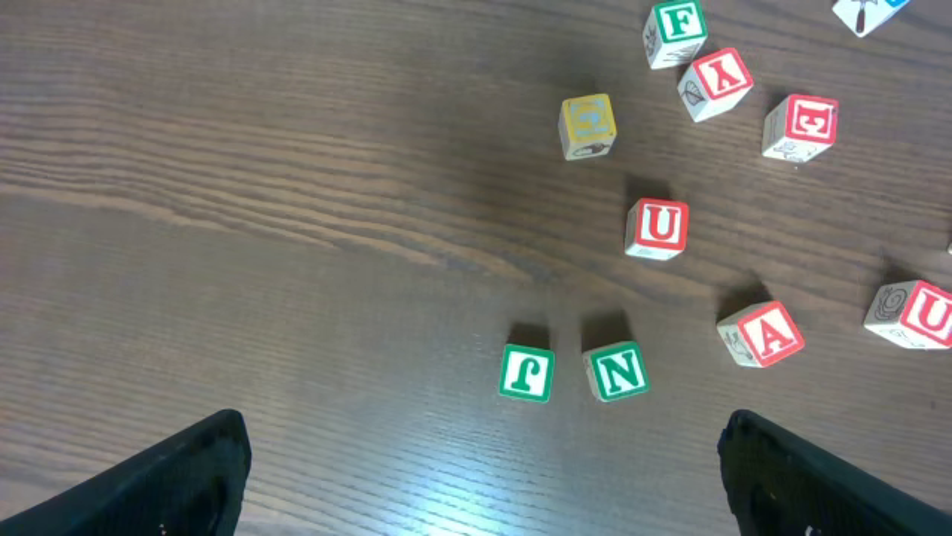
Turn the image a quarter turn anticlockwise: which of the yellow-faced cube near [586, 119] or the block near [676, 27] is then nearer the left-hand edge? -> the block
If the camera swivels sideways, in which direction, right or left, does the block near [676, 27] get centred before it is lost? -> right
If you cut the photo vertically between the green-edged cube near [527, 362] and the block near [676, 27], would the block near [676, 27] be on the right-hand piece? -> yes
